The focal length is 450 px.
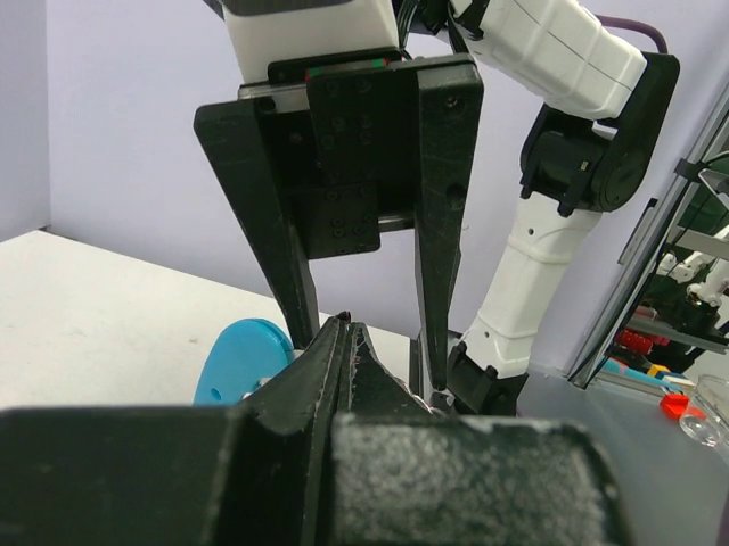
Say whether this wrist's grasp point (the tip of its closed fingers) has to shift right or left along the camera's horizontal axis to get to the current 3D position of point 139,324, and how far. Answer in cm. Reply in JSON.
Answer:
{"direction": "left", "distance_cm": 31.1}

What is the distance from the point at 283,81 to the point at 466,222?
2.091 feet

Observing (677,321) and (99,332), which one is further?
(677,321)

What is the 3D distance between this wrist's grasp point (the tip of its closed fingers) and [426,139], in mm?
71

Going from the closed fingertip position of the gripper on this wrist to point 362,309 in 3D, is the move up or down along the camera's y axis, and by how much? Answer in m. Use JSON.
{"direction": "down", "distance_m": 0.043}

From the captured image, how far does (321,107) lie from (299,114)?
11 mm

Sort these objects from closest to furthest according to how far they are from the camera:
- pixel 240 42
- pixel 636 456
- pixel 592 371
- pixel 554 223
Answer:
pixel 240 42 < pixel 554 223 < pixel 636 456 < pixel 592 371

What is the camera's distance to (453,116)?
152 mm

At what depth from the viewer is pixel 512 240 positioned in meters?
0.451

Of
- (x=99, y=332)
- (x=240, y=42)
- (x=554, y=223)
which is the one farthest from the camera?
(x=99, y=332)

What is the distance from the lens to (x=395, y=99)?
161 mm

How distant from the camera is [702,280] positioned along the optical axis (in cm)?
123.5

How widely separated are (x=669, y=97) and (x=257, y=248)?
366 mm

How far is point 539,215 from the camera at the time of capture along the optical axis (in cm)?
42.4

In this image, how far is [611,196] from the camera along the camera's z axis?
38.7cm

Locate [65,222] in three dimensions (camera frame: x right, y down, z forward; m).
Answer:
(-0.562, -0.106, 0.840)

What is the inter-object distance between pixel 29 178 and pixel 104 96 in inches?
7.68

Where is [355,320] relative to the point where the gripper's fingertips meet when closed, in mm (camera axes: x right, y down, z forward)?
(-7, 63, 705)

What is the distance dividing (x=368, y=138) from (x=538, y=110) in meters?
0.612

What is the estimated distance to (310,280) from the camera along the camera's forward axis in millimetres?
198

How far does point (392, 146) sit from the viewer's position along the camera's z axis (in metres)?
0.177

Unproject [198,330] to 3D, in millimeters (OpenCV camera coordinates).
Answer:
(-240, 77, 657)

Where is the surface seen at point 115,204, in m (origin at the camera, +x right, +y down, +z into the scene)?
(-0.452, -0.136, 0.814)

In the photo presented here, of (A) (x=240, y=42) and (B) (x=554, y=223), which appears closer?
(A) (x=240, y=42)

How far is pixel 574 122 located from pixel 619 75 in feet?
0.190

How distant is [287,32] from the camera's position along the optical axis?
15.0 centimetres

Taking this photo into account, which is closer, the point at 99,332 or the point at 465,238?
the point at 99,332
